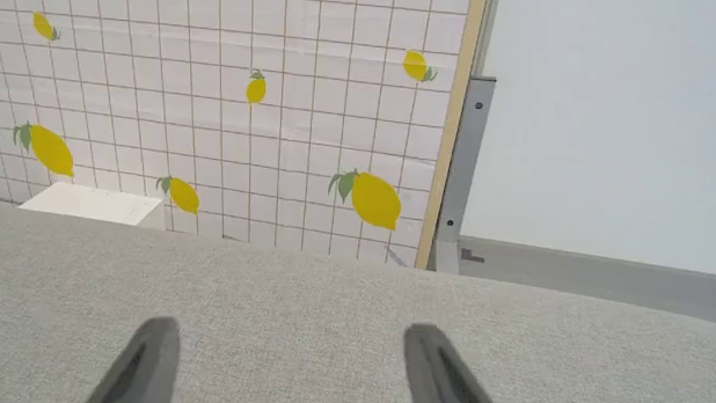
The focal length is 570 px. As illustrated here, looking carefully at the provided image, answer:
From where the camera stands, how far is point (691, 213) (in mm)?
1100

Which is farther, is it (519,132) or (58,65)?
(519,132)

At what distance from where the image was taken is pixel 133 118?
37.54 inches

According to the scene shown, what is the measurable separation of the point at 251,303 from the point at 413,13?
0.583 m

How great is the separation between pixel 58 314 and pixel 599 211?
39.47 inches

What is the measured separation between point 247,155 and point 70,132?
33.0 cm

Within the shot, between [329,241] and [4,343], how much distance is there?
0.695 metres

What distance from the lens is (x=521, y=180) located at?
1.115m

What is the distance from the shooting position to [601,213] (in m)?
1.120

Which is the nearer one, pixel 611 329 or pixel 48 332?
pixel 48 332

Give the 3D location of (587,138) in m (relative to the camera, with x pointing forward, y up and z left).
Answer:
(1.071, 0.103, -0.388)

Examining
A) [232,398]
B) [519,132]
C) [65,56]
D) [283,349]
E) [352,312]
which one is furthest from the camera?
[519,132]

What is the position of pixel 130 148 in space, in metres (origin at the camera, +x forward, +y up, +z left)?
(0.978, 0.095, 0.396)

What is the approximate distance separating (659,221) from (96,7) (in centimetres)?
102.7

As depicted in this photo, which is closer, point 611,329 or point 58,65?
point 611,329

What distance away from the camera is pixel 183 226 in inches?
39.97

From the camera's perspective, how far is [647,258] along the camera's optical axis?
1.146 m

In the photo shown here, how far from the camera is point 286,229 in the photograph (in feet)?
3.286

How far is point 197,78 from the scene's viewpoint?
91.3cm

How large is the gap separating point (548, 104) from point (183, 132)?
0.617 meters

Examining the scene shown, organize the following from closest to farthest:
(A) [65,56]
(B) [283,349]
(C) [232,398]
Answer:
(C) [232,398] → (B) [283,349] → (A) [65,56]

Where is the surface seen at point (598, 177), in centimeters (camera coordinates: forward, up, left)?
(109.6, 3.7, -41.9)

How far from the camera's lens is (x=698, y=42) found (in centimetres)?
99.2
